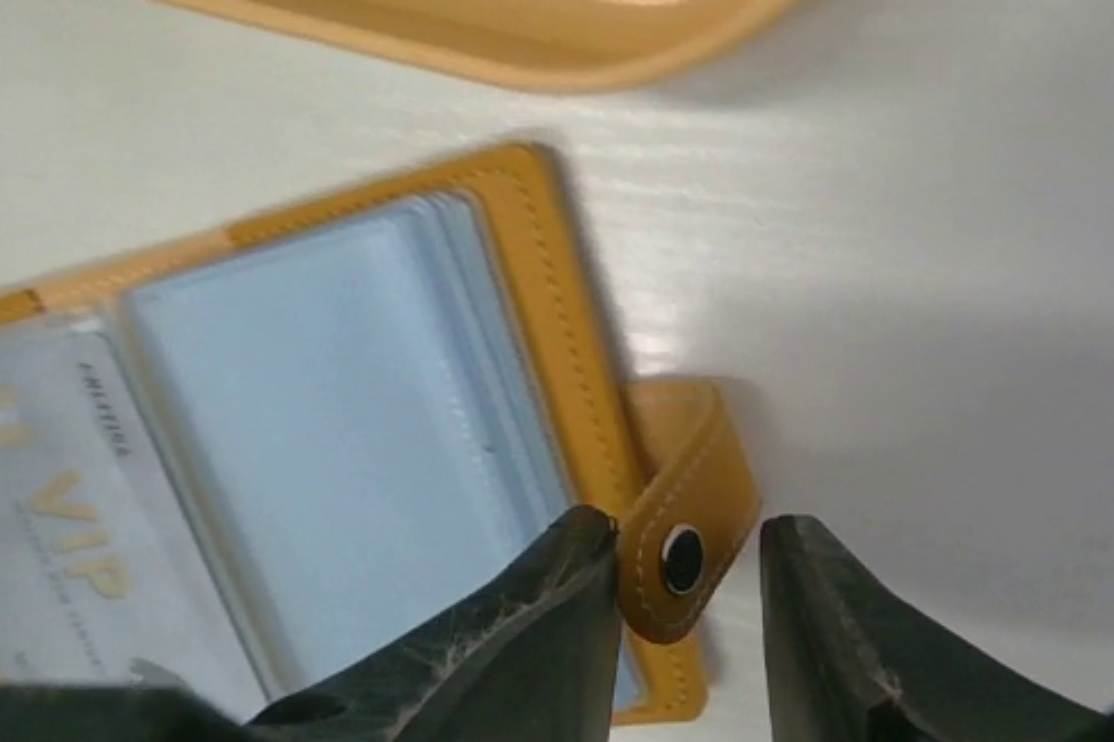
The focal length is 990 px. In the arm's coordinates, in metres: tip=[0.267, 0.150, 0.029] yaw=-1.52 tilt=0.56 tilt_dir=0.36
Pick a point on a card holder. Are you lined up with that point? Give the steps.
Card holder: pixel (555, 439)
Going straight down, the gripper lands at: (690, 532)
Error right in the image ≈ -0.025 m
Error up in the image ≈ 0.008 m
Image right, in the arm's axes = (cos(yaw), sin(yaw)) = (cos(-1.52), sin(-1.52)) = (0.051, -0.999)
Image up, in the arm's axes = (-sin(yaw), cos(yaw)) = (0.999, 0.051)
Move = error right · image right + error up · image up = -0.025 · (0.051, -0.999) + 0.008 · (0.999, 0.051) = (0.007, 0.025) m
New position = tip + move = (0.267, 0.150) + (0.007, 0.025) = (0.274, 0.175) m
Distance to move = √(0.007² + 0.025²) = 0.026 m
Lined up (within 0.02 m)? 0.026 ≥ 0.02, so no
